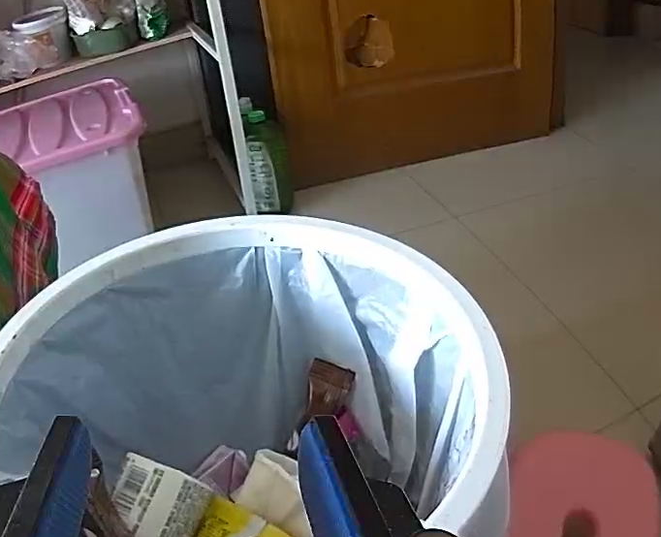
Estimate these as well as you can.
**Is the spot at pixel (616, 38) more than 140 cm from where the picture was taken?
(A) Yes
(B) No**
A

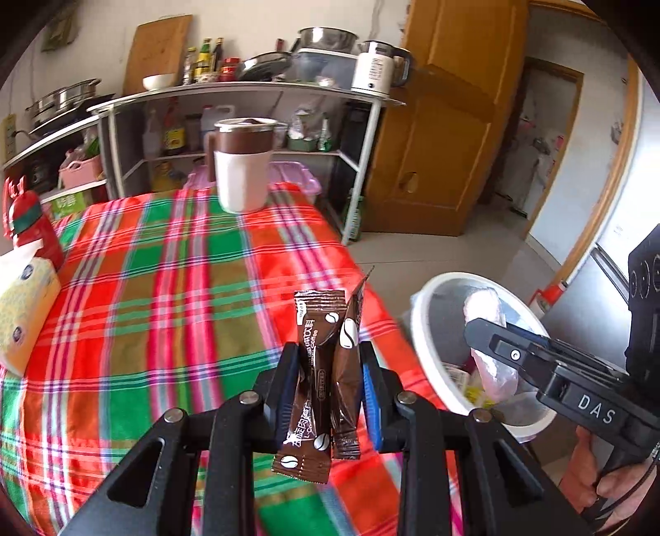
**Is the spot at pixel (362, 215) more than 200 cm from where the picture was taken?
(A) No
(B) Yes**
A

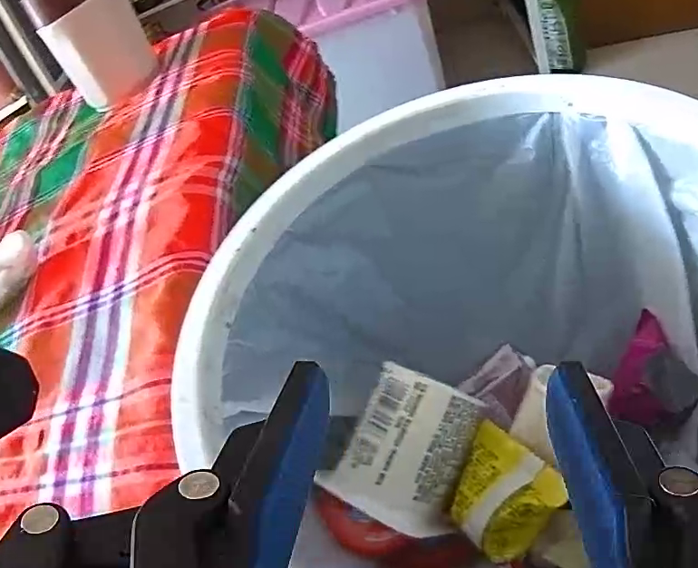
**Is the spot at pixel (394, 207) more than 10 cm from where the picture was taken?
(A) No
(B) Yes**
B

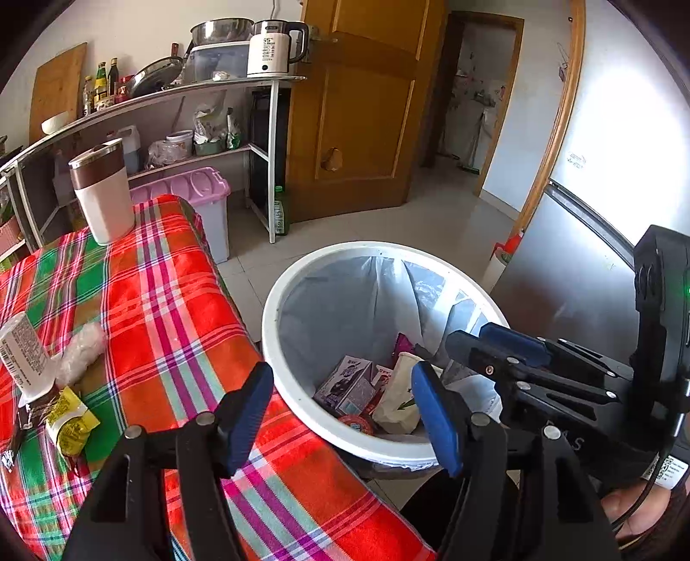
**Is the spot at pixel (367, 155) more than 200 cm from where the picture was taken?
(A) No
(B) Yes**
A

